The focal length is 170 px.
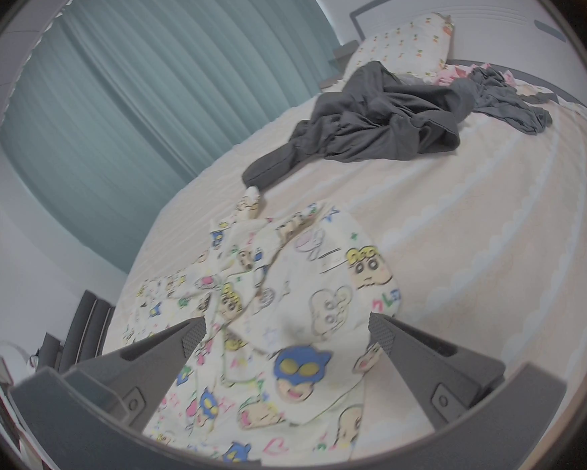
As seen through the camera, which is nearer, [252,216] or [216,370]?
[216,370]

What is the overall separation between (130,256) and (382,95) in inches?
97.96

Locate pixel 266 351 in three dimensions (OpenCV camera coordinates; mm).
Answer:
(-27, 125, 163)

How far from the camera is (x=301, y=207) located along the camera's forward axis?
0.277 meters

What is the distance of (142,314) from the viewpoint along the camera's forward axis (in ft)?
1.054

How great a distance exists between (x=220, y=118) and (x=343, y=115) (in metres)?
1.238

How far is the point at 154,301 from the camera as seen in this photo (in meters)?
0.334

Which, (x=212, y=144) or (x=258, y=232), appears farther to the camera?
(x=212, y=144)

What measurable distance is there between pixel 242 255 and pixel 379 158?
264 mm

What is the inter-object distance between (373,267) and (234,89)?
4.807 feet

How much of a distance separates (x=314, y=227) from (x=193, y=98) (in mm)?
1432

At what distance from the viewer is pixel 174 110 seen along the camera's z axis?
0.930 m

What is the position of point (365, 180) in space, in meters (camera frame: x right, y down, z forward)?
(0.109, -0.081, 0.245)

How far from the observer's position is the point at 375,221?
7.83 inches

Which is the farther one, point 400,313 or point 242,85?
point 242,85

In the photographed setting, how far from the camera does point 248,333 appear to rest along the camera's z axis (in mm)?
187

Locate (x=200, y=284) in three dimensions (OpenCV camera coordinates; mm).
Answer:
(-157, 85, 265)

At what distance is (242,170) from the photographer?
572mm

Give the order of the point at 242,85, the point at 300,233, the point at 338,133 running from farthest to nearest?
the point at 242,85 → the point at 338,133 → the point at 300,233

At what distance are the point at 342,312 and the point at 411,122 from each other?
25.1cm

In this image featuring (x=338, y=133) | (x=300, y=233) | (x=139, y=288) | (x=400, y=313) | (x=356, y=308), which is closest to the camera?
(x=400, y=313)

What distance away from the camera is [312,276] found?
18.5 cm

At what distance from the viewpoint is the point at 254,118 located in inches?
45.87
